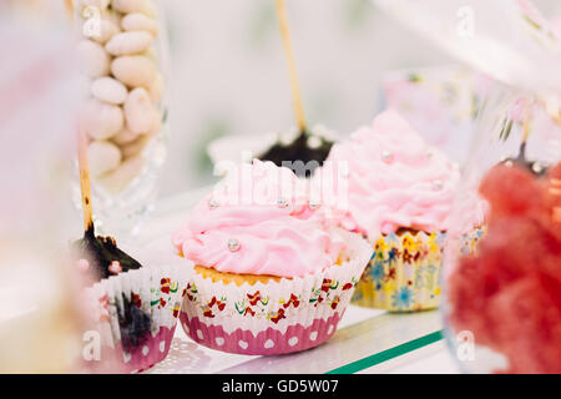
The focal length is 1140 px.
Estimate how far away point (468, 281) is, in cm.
33.2
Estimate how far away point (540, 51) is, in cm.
31.3
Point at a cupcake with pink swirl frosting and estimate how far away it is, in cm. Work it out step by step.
Position in the image: (397, 212)
Opposite edges: (384, 112), (409, 309)
Size in pixels = √((409 − 384)² + (309 − 112)²) = 199 px
Real size ≈ 8.0 cm
Depth = focal length × real size / size in pixels = 1140 × 8.0 / 199 = 45.8 cm
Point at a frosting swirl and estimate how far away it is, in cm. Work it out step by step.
Position in the image: (258, 226)
Opposite edges: (187, 221), (342, 240)
Size in pixels = √((342 − 187)² + (240 − 221)²) = 156 px
Real size ≈ 5.7 cm
Depth = focal length × real size / size in pixels = 1140 × 5.7 / 156 = 41.7 cm
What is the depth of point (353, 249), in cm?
43.6
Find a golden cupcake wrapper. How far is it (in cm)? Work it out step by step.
Position in the image: (407, 271)
Opposite edges: (353, 303), (481, 228)
Size in pixels = √((481 − 353)² + (303 − 228)²) = 148 px
Real size ≈ 5.9 cm
Depth = focal length × real size / size in pixels = 1140 × 5.9 / 148 = 45.4 cm
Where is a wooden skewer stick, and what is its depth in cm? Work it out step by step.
Position in the image: (85, 183)
Opposite edges: (80, 130), (89, 233)
Size in pixels = √((89 − 80)² + (233 − 130)²) = 103 px
Real size ≈ 3.4 cm
Depth = focal length × real size / size in pixels = 1140 × 3.4 / 103 = 37.6 cm
